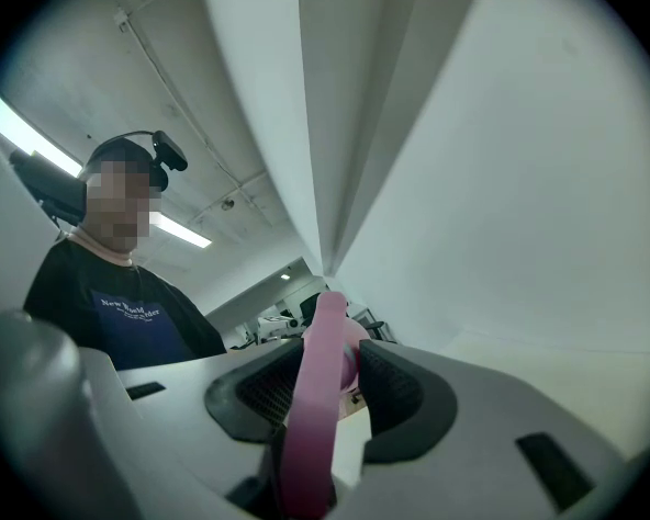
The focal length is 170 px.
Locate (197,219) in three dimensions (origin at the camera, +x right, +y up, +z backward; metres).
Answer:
(-2.166, 0.681, -2.378)

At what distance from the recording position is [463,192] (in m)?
0.27

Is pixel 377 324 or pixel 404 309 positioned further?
pixel 377 324

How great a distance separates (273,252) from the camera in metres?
3.65

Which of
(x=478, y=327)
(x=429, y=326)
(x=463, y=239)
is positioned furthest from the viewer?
(x=429, y=326)

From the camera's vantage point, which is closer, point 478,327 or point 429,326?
point 478,327

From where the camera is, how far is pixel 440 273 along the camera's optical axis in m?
0.46

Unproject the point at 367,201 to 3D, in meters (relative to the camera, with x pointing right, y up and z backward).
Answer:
(0.175, 0.245, -0.654)

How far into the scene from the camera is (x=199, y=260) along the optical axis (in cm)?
362.0

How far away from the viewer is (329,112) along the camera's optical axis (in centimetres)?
32.6

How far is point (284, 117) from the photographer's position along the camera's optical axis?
0.43 metres

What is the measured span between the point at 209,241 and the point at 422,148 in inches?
121.20

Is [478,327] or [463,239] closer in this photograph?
[463,239]

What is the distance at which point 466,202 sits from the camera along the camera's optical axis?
0.894 ft

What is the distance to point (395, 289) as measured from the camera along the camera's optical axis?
0.85 meters

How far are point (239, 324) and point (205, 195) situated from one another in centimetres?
406.8

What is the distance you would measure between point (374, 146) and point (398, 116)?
0.13 m

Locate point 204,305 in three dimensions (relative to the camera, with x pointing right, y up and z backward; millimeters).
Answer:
(-2909, -1093, -3436)

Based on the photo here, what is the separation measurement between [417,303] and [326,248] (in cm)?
96.8

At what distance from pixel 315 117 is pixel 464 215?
1.343ft

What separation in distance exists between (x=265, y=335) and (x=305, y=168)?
1.746 feet

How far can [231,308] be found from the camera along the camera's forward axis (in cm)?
486.2

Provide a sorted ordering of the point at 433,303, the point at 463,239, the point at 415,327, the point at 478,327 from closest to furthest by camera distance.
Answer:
the point at 463,239, the point at 478,327, the point at 433,303, the point at 415,327
